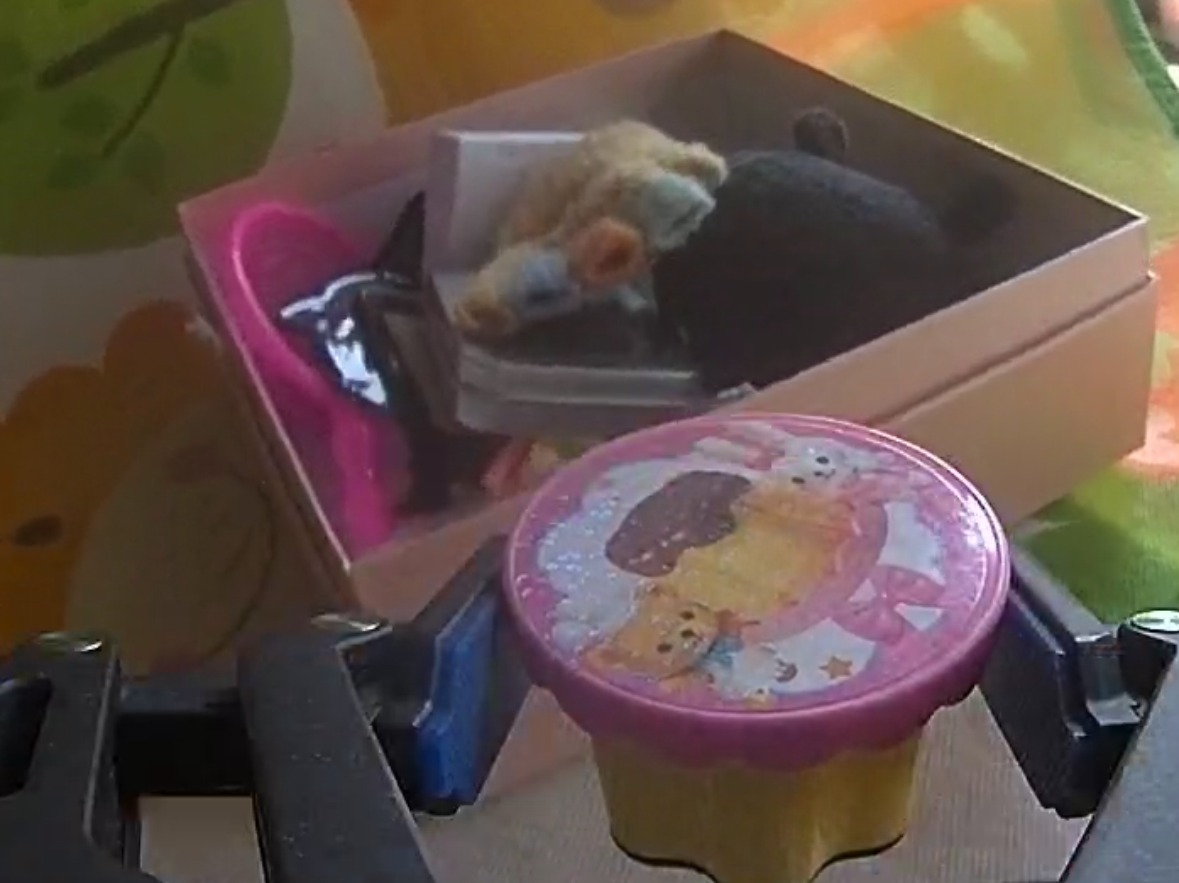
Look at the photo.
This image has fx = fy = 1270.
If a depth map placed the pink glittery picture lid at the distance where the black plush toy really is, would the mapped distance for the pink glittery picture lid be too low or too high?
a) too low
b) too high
b) too high
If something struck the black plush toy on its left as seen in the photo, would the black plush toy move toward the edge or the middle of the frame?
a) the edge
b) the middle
a) the edge
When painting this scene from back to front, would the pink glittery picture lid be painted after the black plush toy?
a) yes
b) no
a) yes
